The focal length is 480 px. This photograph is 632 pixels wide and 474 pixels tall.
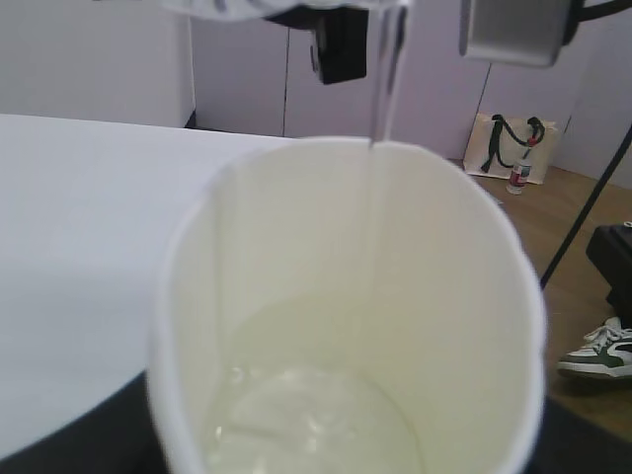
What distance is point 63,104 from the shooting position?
0.876 meters

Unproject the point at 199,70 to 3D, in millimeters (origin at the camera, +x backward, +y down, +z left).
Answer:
(-1851, -570, 440)

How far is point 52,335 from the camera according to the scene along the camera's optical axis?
0.801 feet

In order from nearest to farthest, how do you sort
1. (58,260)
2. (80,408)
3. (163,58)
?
(80,408) < (58,260) < (163,58)

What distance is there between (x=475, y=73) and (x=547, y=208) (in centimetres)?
62.8

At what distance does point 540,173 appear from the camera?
218.0 centimetres

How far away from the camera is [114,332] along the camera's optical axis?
0.817 feet

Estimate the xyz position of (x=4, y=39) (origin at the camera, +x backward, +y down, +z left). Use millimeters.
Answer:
(-706, -263, 450)

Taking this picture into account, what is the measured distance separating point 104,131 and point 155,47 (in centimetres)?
103.7

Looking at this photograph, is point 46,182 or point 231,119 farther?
point 231,119

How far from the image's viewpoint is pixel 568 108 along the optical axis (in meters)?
2.127

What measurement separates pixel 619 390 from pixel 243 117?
5.049 ft

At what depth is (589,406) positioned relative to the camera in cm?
112.6

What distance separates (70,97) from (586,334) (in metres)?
1.386

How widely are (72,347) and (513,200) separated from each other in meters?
2.028

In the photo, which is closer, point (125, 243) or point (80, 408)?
point (80, 408)

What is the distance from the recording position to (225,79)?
188.1cm

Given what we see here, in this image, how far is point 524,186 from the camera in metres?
2.161

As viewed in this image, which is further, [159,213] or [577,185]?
[577,185]

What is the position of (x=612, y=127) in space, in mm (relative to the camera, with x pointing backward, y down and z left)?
(-2186, -415, -1322)

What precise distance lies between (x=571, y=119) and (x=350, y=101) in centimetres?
100.2

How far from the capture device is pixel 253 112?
1.966 meters

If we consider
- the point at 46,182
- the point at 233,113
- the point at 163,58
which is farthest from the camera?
the point at 233,113
